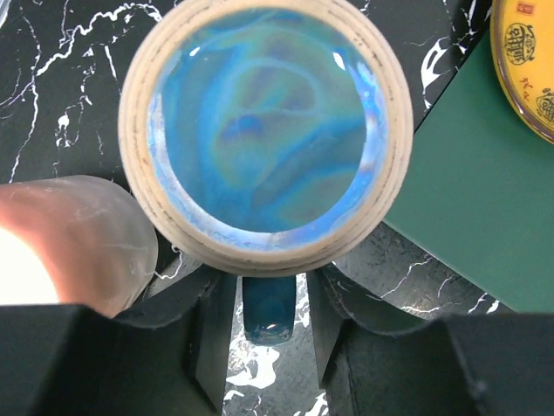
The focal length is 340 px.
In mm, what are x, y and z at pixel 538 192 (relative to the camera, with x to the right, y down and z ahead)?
(164, -10, 211)

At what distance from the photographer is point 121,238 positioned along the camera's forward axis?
162 millimetres

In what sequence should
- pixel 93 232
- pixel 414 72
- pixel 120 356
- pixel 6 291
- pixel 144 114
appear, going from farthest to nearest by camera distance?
1. pixel 414 72
2. pixel 93 232
3. pixel 6 291
4. pixel 144 114
5. pixel 120 356

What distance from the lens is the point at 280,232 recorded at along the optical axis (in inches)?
3.88

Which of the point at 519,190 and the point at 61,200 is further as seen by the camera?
the point at 519,190

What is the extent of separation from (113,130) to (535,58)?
9.70 inches

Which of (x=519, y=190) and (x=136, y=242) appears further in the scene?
(x=519, y=190)

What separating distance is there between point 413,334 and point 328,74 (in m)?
0.07

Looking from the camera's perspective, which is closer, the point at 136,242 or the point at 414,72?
the point at 136,242

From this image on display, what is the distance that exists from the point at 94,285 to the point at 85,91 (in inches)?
4.73

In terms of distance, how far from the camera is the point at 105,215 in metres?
0.16

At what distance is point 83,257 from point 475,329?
13.8 centimetres

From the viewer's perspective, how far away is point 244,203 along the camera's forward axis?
0.322 feet

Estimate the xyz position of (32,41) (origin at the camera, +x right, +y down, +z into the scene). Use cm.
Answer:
(-13.7, -9.3, 19.0)

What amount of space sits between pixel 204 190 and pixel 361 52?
0.06m

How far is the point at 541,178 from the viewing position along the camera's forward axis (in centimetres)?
20.9

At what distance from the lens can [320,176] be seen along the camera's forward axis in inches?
3.82

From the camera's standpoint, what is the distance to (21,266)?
0.12 meters

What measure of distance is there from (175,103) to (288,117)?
0.03 m

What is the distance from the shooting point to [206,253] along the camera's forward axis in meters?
0.10

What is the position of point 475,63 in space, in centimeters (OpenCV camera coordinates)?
(11.6, -8.5, 19.8)

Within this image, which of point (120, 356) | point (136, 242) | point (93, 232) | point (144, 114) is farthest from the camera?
point (136, 242)

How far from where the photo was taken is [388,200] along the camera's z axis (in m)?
0.10
